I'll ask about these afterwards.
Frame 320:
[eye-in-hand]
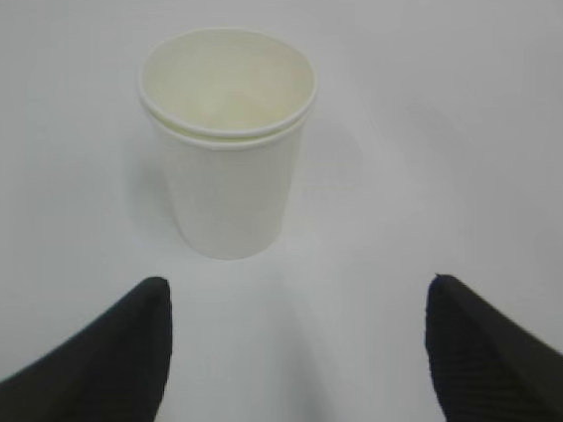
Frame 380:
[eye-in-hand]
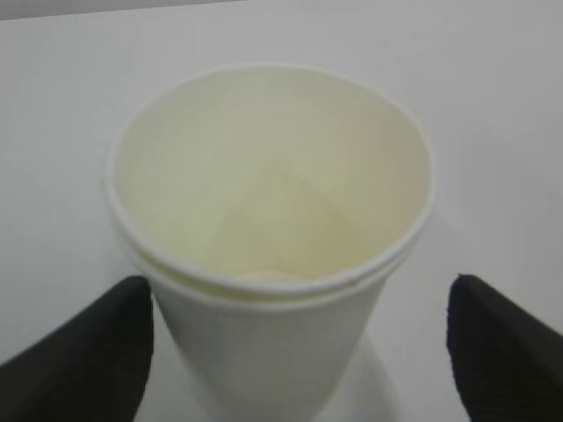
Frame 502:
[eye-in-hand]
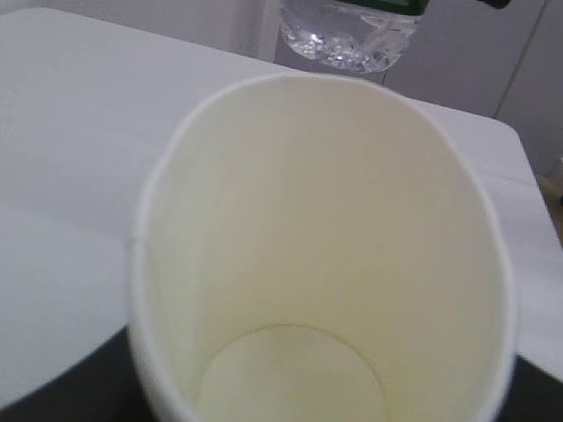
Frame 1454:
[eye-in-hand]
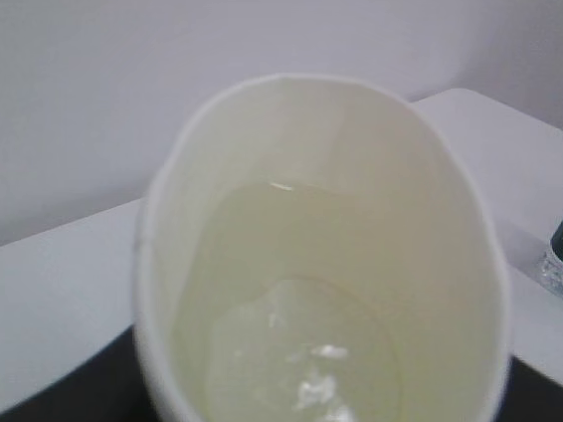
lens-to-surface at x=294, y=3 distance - 40.7 cm
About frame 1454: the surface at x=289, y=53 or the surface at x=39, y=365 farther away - the surface at x=289, y=53
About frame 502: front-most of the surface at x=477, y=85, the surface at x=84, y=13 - the surface at x=84, y=13
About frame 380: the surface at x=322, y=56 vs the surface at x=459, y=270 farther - the surface at x=322, y=56
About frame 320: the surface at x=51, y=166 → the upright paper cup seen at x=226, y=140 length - 14.1 cm
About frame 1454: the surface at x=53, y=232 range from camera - 38.0 cm
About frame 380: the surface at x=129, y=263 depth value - 18.4 cm
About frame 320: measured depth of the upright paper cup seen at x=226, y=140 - 16.9 cm
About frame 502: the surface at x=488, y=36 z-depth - 143.3 cm
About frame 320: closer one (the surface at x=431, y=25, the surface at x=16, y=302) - the surface at x=16, y=302
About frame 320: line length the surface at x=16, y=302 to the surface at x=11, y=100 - 14.8 cm
